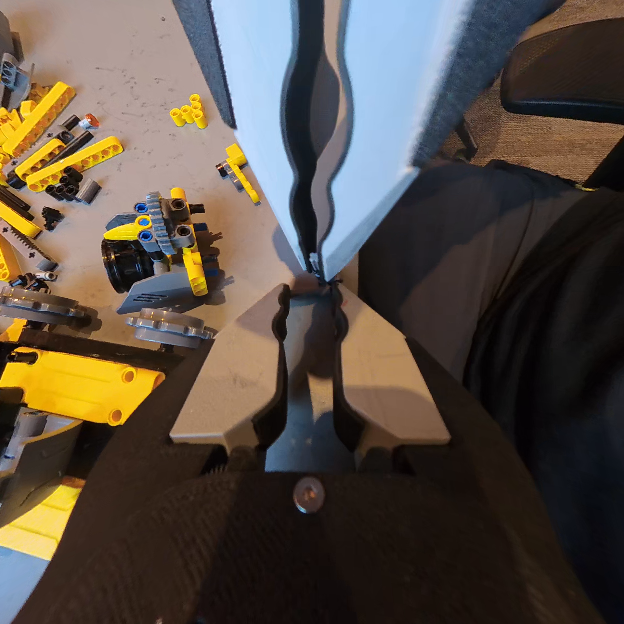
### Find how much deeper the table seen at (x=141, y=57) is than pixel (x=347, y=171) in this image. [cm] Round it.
14 centimeters

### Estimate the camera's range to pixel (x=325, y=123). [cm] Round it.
11 centimeters

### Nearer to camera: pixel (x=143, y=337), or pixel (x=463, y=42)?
pixel (x=463, y=42)

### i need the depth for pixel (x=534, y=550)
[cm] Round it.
5 centimeters

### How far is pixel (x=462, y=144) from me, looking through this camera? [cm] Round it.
93 centimeters

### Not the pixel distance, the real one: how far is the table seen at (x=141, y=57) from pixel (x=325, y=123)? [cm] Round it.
22 centimeters

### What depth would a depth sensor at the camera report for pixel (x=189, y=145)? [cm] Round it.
19 centimeters

